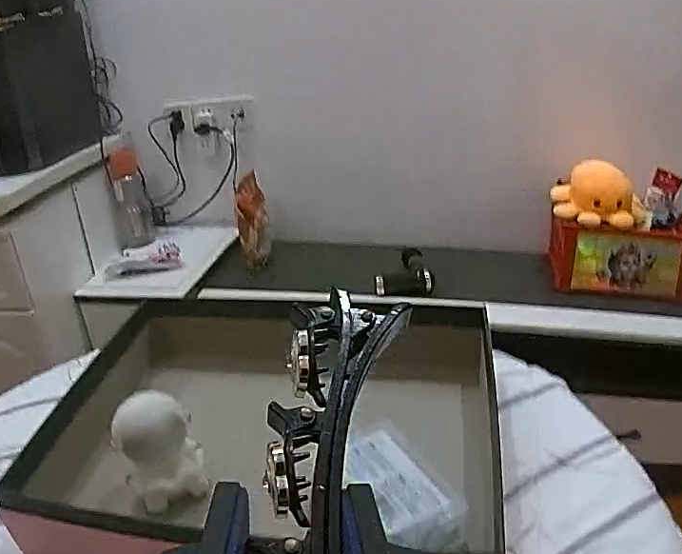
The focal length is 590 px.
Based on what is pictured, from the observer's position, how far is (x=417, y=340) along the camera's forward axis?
0.45 metres

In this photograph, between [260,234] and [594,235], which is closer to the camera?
[594,235]

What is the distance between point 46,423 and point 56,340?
1016 millimetres

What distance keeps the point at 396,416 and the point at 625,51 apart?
117.9 cm

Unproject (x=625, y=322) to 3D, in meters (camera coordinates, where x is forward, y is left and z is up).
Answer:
(1.108, -0.587, -0.076)

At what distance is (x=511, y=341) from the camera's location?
1.14 meters

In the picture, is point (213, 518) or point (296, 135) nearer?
point (213, 518)

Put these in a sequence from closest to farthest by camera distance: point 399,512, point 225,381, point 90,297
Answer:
1. point 399,512
2. point 225,381
3. point 90,297

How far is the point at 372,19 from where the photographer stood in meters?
1.27

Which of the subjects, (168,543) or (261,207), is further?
(261,207)

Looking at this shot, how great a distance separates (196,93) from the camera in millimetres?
1423

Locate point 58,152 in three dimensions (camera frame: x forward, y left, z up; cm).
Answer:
(128.0, 66.8, 31.7)

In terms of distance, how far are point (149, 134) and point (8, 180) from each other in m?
0.42

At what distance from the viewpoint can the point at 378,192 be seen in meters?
1.45

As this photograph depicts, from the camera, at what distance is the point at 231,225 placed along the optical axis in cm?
155.8

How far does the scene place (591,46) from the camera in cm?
119.4

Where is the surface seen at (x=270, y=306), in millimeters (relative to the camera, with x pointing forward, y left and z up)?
(463, 56, -24)

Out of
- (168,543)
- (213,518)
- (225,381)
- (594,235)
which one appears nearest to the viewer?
(213,518)

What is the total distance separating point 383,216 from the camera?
57.96 inches

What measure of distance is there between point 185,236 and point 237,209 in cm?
21.9

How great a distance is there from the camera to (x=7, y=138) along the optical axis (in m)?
1.19

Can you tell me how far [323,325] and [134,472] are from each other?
0.24 meters

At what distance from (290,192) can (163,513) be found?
121.7cm
